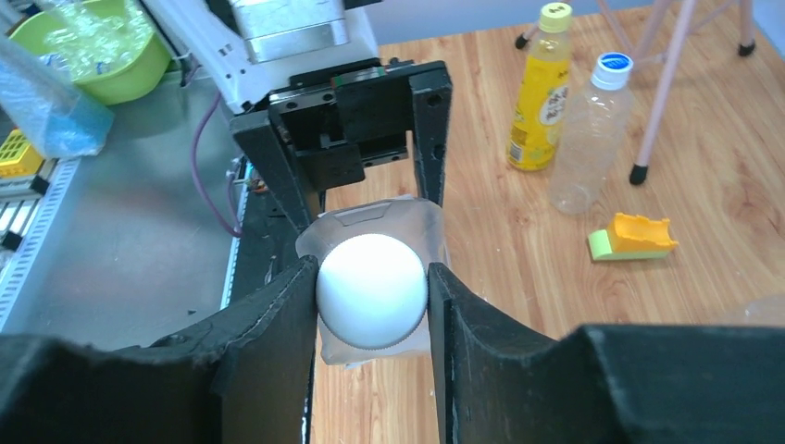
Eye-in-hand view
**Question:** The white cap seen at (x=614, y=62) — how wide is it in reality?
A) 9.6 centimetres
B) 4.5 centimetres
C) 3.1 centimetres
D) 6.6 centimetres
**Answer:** C) 3.1 centimetres

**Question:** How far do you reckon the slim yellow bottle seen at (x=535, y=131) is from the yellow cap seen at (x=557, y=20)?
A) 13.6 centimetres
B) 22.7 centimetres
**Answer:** A) 13.6 centimetres

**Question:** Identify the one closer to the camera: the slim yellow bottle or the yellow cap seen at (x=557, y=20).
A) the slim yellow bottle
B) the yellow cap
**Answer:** B) the yellow cap

